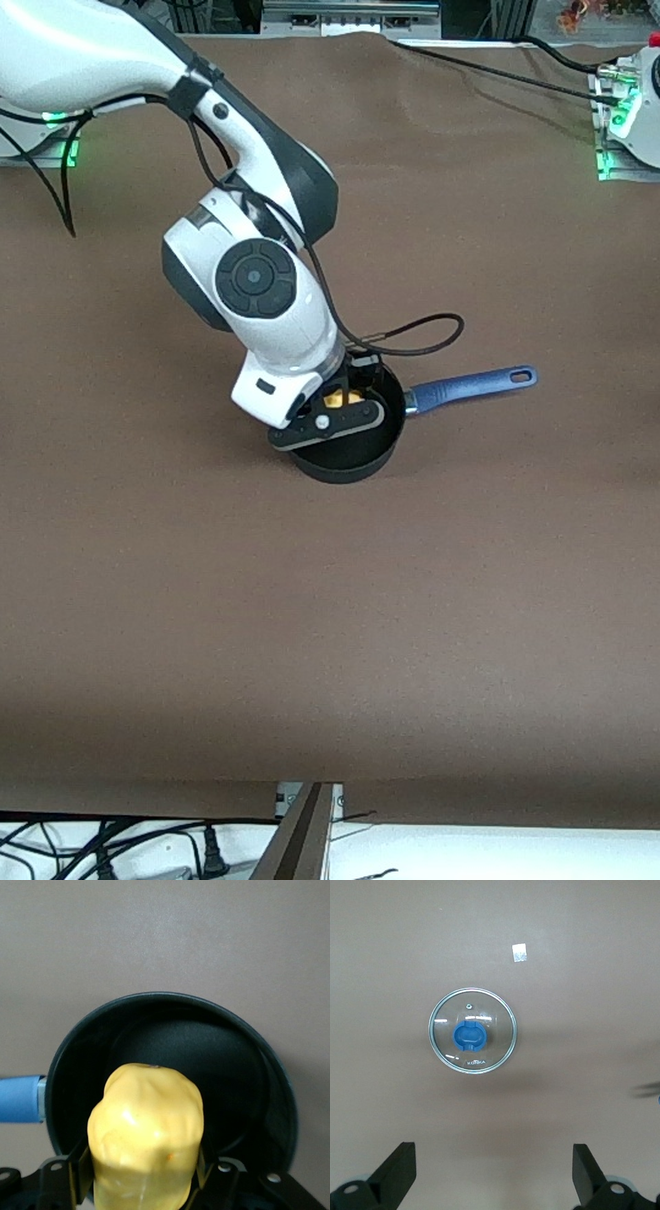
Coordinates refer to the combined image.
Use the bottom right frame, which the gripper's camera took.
> The small pale scrap at (519, 952) — depth?
Roughly 49.8 cm.
> is the camera less than 100 cm away from the surface at (555, 1081)
Answer yes or no.
Yes
> Is the surface at (508, 1116) nearer to the point the photo was taken from than the surface at (544, 901)? Answer yes or no.
No
> What is the distance between the camera and the surface at (466, 918)?
Maybe 48.9 cm.
